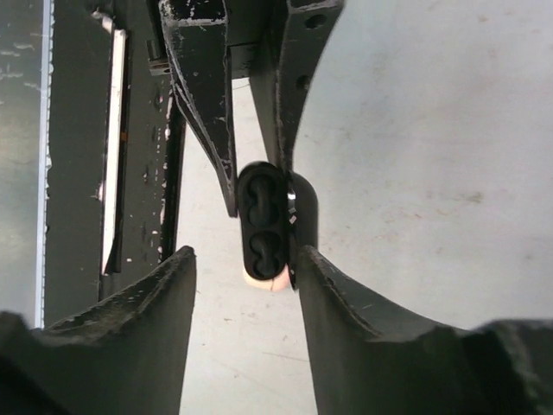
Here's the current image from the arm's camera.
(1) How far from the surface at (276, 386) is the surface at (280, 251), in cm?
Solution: Approximately 23.0 cm.
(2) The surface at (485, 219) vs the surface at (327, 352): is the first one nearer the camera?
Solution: no
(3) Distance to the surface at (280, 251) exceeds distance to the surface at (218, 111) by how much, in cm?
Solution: It's 3.4 cm deeper.
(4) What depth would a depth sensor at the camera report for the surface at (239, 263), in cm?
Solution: Depth: 35.5 cm.
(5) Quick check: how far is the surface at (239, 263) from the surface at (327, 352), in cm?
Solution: Somewhere around 26.4 cm.
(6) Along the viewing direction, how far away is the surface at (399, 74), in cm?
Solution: It's about 33.3 cm away.
